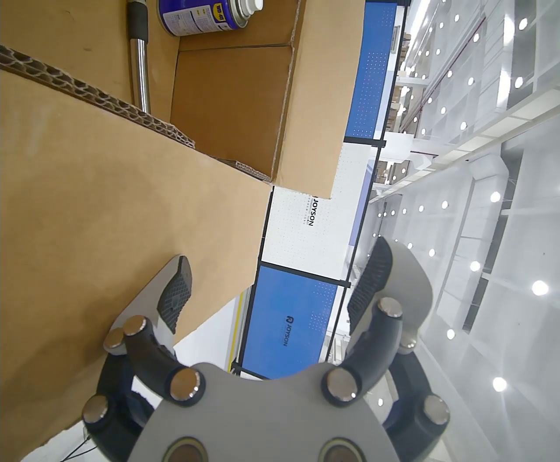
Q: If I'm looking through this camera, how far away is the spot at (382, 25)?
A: About 196.3 cm.
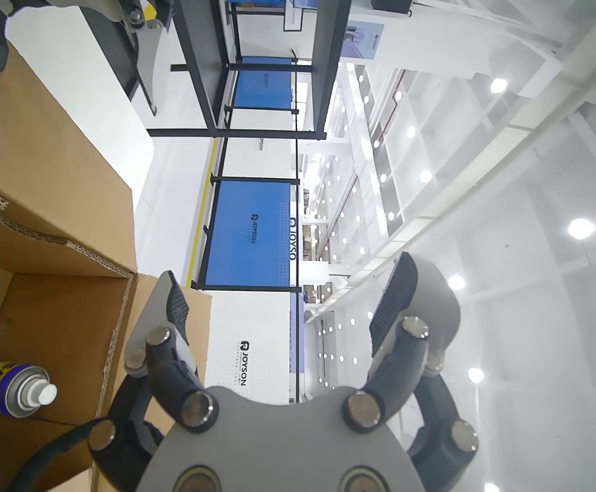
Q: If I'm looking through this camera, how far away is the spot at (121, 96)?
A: About 42.1 cm.
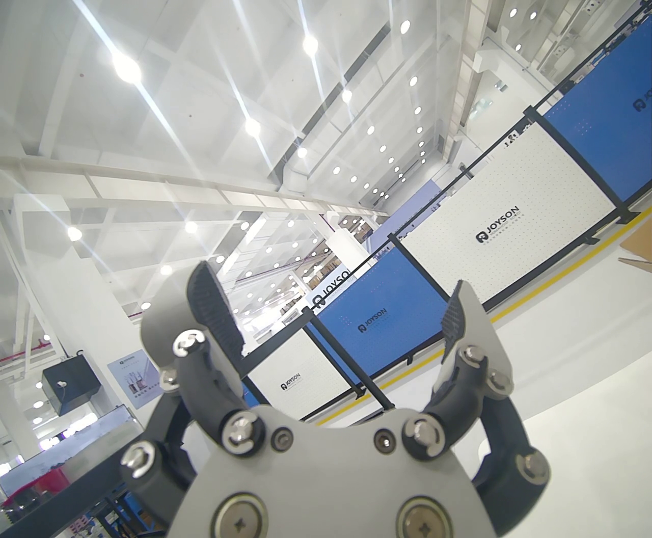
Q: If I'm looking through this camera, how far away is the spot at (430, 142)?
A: About 1359.6 cm.
